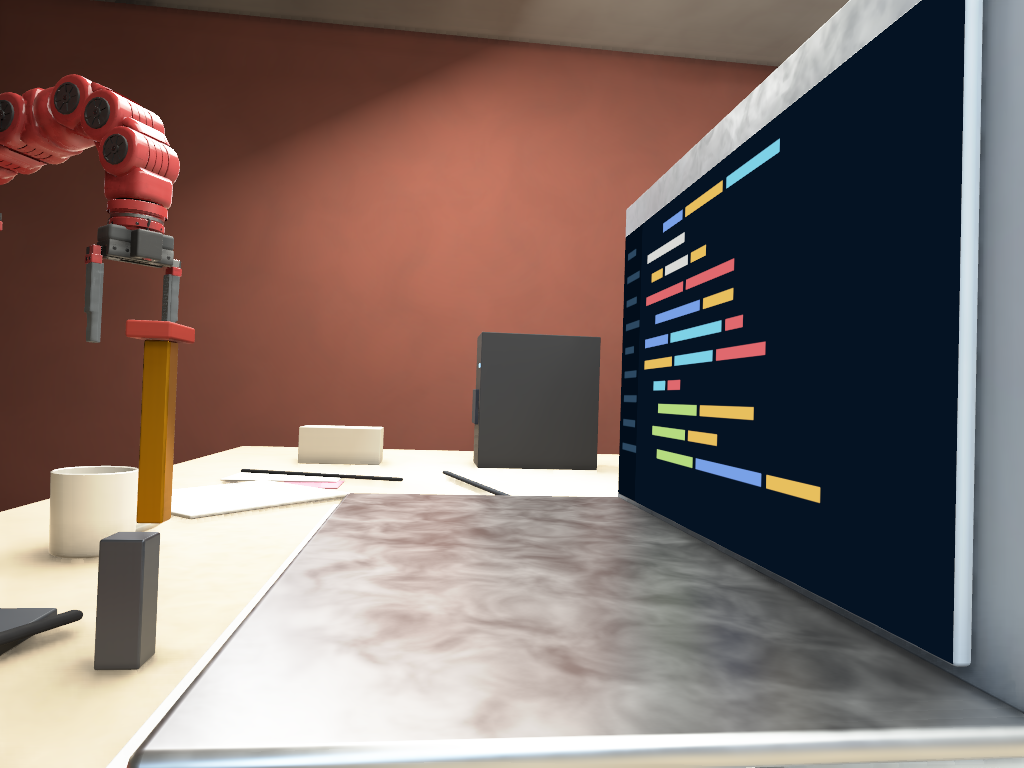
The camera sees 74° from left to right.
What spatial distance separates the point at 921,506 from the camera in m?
0.379

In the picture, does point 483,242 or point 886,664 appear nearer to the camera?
point 886,664

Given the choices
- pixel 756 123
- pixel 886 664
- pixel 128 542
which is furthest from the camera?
pixel 756 123

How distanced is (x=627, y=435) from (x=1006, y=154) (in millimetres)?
629

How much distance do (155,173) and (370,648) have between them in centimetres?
76.6

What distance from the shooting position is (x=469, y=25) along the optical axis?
3168 millimetres

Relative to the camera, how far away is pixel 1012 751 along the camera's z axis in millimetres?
306

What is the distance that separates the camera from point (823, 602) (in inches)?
19.11

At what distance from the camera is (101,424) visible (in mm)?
3036

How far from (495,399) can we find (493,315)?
140.2cm

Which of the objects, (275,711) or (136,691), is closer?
(275,711)

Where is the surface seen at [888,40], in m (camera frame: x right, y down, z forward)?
(0.232, -0.212, 0.420)

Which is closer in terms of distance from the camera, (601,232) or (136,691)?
(136,691)

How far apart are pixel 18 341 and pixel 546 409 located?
252.2cm

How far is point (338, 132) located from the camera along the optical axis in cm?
318.4

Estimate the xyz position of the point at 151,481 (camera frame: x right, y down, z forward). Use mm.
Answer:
(-254, 69, 481)

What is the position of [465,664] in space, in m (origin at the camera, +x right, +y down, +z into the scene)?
(-0.025, 0.149, 0.361)

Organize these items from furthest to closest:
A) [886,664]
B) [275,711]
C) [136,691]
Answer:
[136,691], [886,664], [275,711]

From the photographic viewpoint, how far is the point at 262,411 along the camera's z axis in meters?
3.121

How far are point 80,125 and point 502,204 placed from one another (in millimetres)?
2497

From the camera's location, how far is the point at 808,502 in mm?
490

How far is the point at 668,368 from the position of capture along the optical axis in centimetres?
78.6

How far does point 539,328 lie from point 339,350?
947mm
